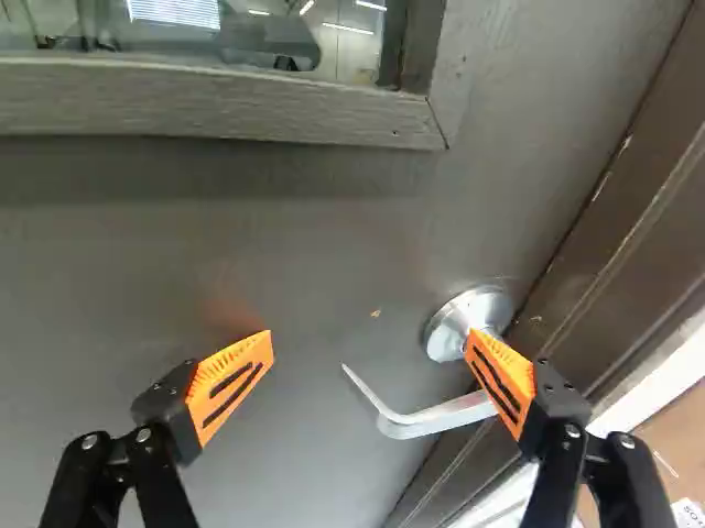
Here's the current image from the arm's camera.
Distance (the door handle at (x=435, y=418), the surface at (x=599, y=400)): 6.0 in
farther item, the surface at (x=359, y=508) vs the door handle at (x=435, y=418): The surface at (x=359, y=508)
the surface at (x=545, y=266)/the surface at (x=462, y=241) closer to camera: The surface at (x=462, y=241)
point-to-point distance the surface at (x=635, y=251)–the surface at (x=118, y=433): 14.7 in
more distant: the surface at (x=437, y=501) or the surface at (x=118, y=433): The surface at (x=437, y=501)
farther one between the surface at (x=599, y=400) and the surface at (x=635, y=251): The surface at (x=599, y=400)
